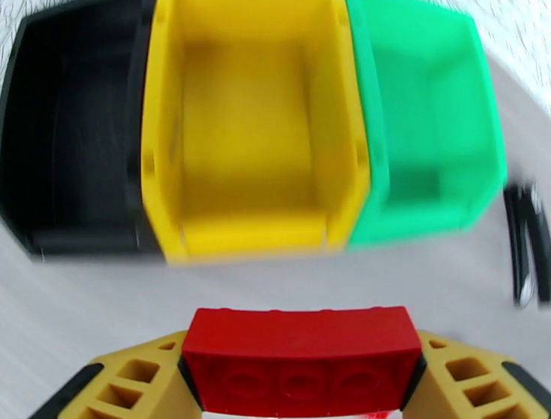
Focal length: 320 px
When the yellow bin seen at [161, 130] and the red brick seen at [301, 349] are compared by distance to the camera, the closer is the red brick.
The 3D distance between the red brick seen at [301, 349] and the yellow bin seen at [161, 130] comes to 0.13 m.
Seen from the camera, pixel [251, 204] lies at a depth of 0.23 m.
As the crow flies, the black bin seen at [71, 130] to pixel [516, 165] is 0.46 m.
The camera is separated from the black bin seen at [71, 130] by 0.21 m.
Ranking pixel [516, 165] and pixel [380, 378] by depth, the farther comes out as pixel [516, 165].
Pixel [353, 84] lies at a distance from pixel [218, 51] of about 0.12 m.
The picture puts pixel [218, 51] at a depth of 0.23 m.
